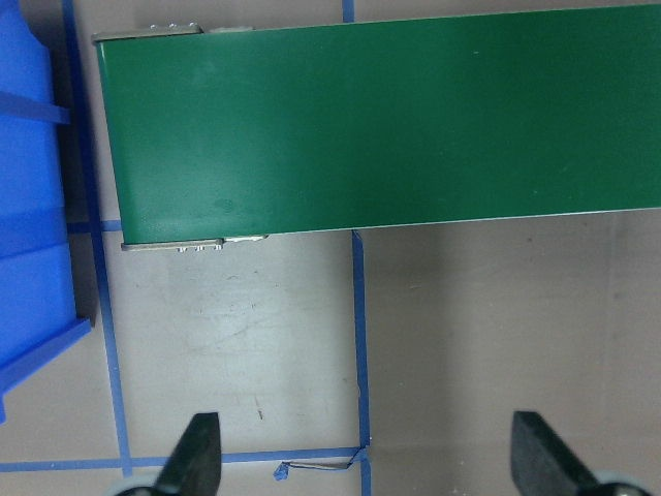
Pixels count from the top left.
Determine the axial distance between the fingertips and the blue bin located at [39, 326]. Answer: About 0.220 metres.
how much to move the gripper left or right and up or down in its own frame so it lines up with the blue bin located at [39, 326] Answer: The gripper should go 0.248 metres to the left and 0.027 metres down.
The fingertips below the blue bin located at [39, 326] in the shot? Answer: Yes.
